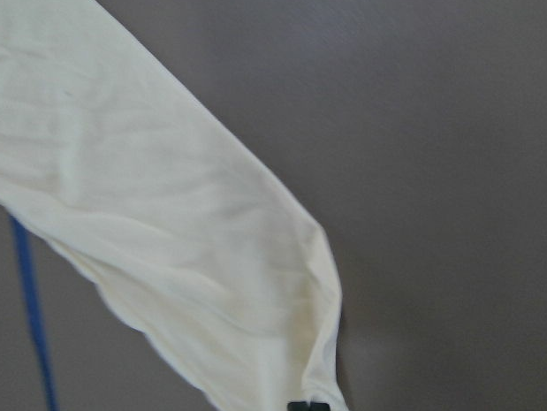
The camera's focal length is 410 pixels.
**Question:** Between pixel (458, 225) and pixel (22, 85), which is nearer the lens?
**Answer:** pixel (458, 225)

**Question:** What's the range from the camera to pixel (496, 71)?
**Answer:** roughly 19.1 centimetres

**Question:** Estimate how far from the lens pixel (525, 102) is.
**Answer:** roughly 18.9 centimetres

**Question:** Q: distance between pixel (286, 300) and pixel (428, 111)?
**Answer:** roughly 11.5 centimetres

